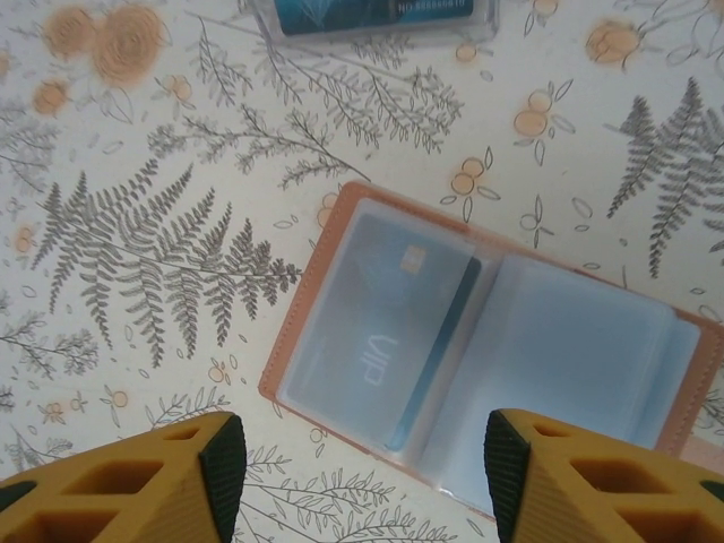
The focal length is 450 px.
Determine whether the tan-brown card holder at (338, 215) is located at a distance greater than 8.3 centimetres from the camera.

Yes.

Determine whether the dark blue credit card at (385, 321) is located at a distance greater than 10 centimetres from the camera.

Yes.

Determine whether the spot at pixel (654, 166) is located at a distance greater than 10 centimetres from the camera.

Yes.

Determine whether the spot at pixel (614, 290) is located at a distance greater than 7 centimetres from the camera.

Yes.

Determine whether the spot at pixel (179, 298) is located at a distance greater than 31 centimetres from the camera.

No.

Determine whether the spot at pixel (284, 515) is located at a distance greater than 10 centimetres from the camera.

Yes.

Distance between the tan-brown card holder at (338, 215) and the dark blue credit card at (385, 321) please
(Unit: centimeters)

5.1

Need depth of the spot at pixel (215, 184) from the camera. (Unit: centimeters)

22.0

